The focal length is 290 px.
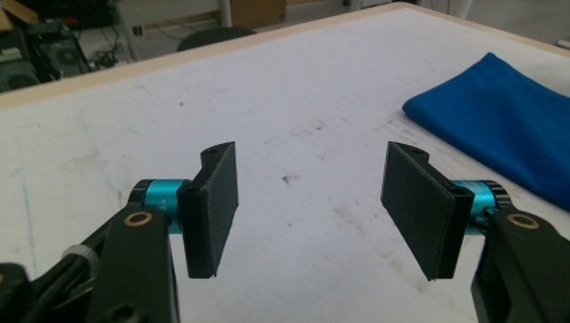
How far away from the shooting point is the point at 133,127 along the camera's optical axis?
0.929ft

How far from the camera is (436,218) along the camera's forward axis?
0.079 meters

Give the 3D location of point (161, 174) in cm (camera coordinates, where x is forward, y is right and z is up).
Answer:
(23.8, -10.1, -1.0)

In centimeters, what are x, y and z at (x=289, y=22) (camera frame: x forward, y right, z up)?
(223.4, 3.4, 107.0)

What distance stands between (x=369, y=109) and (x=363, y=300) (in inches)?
8.10

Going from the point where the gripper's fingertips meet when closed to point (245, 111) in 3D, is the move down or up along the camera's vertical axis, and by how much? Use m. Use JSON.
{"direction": "up", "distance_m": 0.055}

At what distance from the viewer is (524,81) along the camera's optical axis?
35.0 centimetres

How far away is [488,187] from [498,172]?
0.680 ft

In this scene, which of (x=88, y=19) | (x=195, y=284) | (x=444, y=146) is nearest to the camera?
(x=195, y=284)

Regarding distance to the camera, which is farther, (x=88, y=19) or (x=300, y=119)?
(x=88, y=19)

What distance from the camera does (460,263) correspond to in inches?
7.44

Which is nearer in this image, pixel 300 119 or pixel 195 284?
pixel 195 284

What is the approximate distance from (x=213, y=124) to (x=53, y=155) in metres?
0.139

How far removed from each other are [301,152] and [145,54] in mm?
2005

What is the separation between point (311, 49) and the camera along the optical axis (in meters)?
0.432

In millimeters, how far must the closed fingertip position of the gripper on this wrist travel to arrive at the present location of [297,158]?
146

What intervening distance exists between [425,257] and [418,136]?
22.7 centimetres

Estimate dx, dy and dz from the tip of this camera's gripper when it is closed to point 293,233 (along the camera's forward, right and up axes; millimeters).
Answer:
(90, -4, -48)

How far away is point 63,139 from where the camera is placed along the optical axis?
268 mm

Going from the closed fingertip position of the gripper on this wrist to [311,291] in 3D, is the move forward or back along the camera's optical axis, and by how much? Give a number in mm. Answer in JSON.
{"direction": "forward", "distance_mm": 61}

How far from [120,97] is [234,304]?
0.874ft

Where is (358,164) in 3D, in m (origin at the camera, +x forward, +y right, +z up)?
(0.253, 0.063, -0.003)

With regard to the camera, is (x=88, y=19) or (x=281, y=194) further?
(x=88, y=19)

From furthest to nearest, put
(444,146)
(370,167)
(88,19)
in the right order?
(88,19) > (444,146) > (370,167)

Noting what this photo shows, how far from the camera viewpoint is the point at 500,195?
0.267 ft

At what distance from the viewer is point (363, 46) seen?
1.452ft

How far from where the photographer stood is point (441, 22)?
21.35 inches
